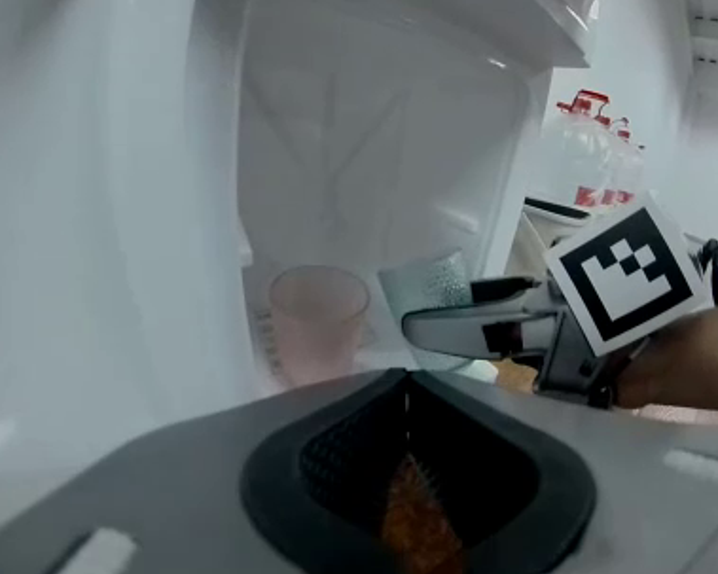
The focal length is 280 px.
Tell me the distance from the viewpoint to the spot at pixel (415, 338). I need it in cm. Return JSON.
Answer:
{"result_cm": 21.2}
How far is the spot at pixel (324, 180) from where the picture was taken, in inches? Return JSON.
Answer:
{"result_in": 12.3}
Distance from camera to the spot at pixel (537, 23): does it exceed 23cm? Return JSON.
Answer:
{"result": false}
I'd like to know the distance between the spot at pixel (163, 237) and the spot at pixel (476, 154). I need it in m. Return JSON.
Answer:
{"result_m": 0.267}
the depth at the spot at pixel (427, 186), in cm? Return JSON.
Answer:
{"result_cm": 31.7}
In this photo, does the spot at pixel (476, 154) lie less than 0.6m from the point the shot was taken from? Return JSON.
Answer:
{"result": true}
